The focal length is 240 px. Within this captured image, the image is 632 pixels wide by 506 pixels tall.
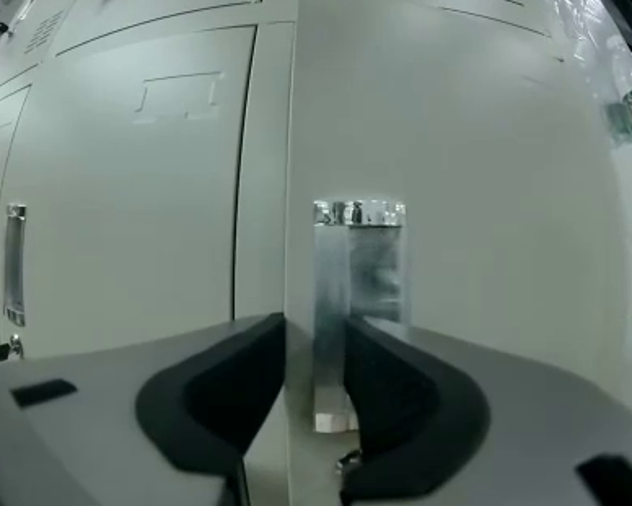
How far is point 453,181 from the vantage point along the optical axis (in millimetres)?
133

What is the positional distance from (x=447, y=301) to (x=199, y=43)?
0.830 ft

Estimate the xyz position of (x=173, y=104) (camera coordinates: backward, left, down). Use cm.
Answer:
(-13.8, 10.2, -10.0)

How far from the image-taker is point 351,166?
0.408 ft

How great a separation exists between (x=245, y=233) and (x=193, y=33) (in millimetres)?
171

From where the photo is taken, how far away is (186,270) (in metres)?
0.141

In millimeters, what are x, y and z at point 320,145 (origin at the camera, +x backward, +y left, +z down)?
(-123, -2, -57)

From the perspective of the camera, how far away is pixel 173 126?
138mm

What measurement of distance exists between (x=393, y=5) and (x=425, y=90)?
0.257 ft

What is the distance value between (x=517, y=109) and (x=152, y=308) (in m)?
0.290

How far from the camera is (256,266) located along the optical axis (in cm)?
14.0

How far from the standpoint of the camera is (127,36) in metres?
0.136

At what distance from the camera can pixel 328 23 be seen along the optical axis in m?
0.119

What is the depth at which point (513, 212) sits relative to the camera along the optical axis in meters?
0.137

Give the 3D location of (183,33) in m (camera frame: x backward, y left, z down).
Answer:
(-0.135, 0.112, -0.173)

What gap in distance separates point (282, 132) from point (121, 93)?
0.475ft

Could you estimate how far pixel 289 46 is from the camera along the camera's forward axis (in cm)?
13.4

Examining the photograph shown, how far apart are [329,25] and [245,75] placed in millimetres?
68
